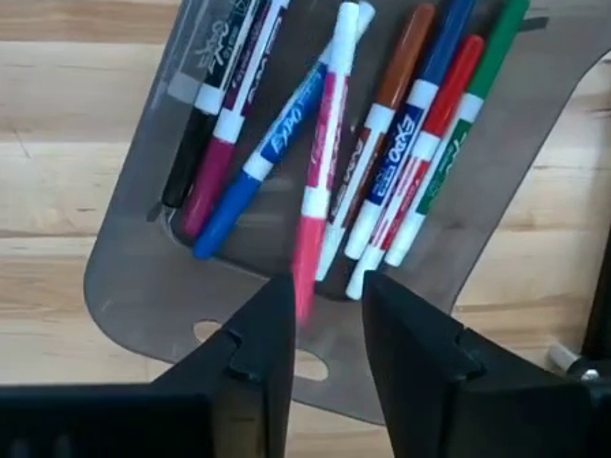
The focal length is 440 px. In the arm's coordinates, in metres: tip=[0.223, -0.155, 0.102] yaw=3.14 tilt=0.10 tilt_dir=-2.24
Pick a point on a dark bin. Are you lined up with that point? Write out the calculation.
Dark bin: pixel (139, 295)
Spot straight below the gripper: (297, 187)
Offset right in the picture ≈ -0.081 m
Offset up in the picture ≈ -0.057 m
Picture right, in the arm's axes = (cos(yaw), sin(yaw)) = (cos(3.14), sin(3.14)) = (-1.000, 0.002)
Picture up, in the arm's axes = (-sin(yaw), cos(yaw)) = (-0.002, -1.000)
Move = offset right × picture right + offset up × picture up = -0.081 × (-1.000, 0.002) + (-0.057) × (-0.002, -1.000) = (0.081, 0.057) m
New position = tip + move = (0.223, -0.155) + (0.081, 0.057) = (0.304, -0.098) m
Length of the move = √(0.081² + 0.057²) = 0.099 m
Lined up (within 0.02 m)? 0.099 ≥ 0.02, so no
